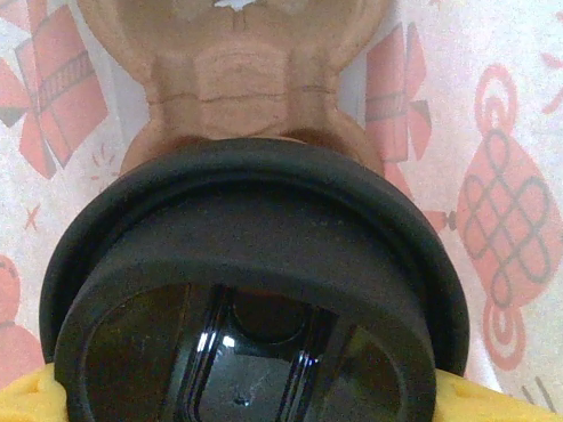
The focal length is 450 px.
**Question:** What's the depth of the surface at x=258, y=222 in this frame, in cm?
**Answer:** 7.1 cm

**Question:** Farther one, the cardboard carrier near x=231, y=59 or the surface at x=432, y=327?
**Answer:** the cardboard carrier near x=231, y=59

**Question:** Say the depth of the surface at x=231, y=53. Answer in cm.
**Answer:** 15.7 cm

**Question:** What distance is there between the surface at x=146, y=268 and the cardboard carrier near x=231, y=59, in cm?
**Answer:** 11.2 cm

**Question:** From where the camera sits, does the surface at x=308, y=87 lie nearer than the surface at x=257, y=410? Yes or no?
**Answer:** no

**Question:** Need depth of the takeout coffee near x=250, y=334 from the camera. Answer in cm.
**Answer:** 7.8 cm

**Question:** Let me know the depth of the surface at x=146, y=268. Answer in cm.
**Answer:** 6.4 cm

**Question:** From where this photo was taken, how far away is the surface at x=553, y=111, in cm?
**Answer:** 8.0 cm

